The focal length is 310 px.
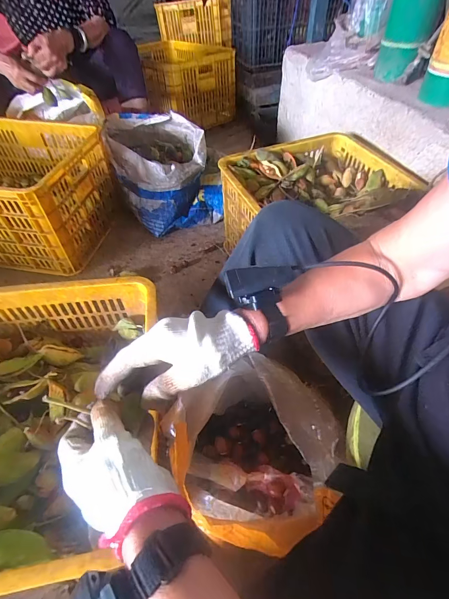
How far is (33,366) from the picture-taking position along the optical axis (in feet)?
1.982

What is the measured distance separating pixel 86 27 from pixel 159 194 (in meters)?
0.685

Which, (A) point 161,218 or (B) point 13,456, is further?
(A) point 161,218

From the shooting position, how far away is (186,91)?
1.687m

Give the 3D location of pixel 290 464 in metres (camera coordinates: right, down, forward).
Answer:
(0.125, 0.311, 0.593)

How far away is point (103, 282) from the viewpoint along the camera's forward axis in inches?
23.17

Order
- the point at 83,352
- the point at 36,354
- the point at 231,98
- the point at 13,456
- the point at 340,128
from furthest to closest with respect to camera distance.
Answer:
1. the point at 231,98
2. the point at 340,128
3. the point at 83,352
4. the point at 36,354
5. the point at 13,456

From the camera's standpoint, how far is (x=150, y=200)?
3.750 feet

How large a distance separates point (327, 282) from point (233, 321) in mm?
113

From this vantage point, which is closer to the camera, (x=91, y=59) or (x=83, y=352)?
(x=83, y=352)

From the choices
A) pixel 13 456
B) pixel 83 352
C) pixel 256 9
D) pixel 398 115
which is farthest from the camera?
pixel 256 9

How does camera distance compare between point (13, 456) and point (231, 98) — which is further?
point (231, 98)

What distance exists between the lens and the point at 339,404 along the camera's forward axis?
2.481 feet

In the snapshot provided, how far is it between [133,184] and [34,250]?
41.0 cm

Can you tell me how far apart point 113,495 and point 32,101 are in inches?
58.61

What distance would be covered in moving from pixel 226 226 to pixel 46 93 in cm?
86.0

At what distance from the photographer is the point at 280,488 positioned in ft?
1.698

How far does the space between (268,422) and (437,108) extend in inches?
35.92

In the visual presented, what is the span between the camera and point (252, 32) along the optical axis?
1.558m

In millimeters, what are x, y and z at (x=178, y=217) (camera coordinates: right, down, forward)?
(-174, -313, 1195)

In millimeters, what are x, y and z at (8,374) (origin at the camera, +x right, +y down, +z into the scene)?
(-402, 140, 584)

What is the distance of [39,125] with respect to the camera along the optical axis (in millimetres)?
1124

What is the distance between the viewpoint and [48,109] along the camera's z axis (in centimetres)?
123.4
